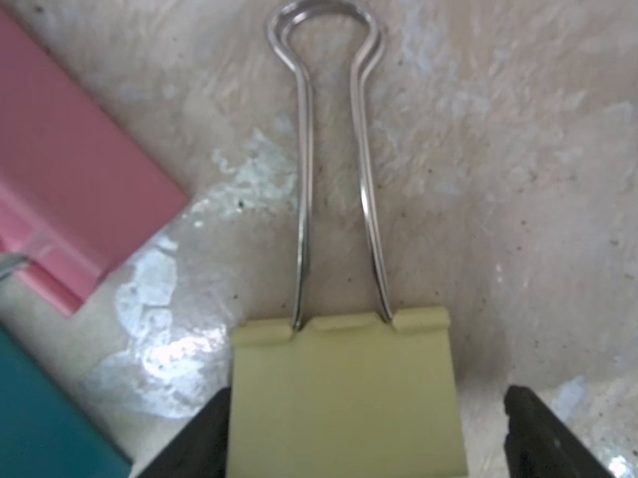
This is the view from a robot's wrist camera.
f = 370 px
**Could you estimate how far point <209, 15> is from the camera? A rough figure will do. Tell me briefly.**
Somewhere near 0.08 metres.

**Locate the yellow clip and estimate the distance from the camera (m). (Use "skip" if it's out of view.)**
<344, 422>, 0.08 metres

